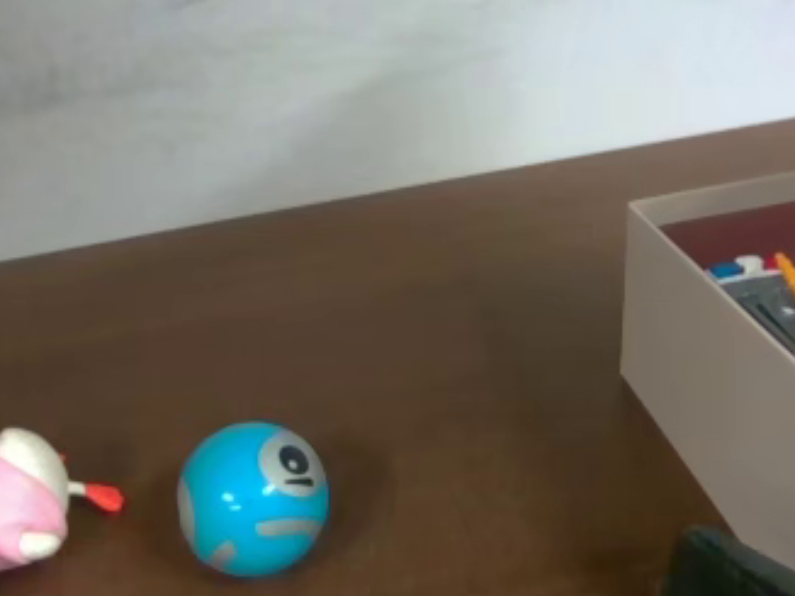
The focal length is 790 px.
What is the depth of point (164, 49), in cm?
57.0
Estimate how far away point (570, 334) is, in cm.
42.3
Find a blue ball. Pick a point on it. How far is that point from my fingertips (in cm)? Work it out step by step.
Where the fingertips would meet: at (286, 573), depth ≈ 9.5 cm
Blue ball: at (251, 485), depth ≈ 28.8 cm
Ahead = object depth - fingertip depth = 28.8 - 9.5 = 19.3 cm
Right of the fingertips ≈ -1.5 cm
Down from the fingertips ≈ 3.6 cm
Distance = √(ahead² + right² + down²) = √(19.3² + (-1.5)² + 3.6²) = 19.7 cm
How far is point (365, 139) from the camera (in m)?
0.61
